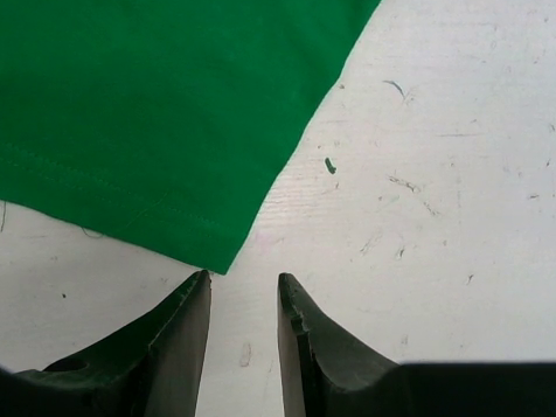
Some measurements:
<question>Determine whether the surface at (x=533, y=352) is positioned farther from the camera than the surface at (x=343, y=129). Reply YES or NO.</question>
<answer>YES</answer>
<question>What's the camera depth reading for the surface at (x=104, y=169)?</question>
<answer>Maybe 18.0 centimetres.</answer>
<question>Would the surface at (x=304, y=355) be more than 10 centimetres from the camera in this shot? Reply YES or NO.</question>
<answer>NO</answer>
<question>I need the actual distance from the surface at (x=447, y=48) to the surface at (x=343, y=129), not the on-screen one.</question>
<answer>It's about 6.0 centimetres.</answer>
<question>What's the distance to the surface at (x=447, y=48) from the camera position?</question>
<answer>Looks like 21.2 centimetres.</answer>
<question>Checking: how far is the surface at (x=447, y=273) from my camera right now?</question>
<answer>About 25.2 centimetres.</answer>
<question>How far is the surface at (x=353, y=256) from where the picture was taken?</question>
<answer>Depth: 23.0 centimetres.</answer>
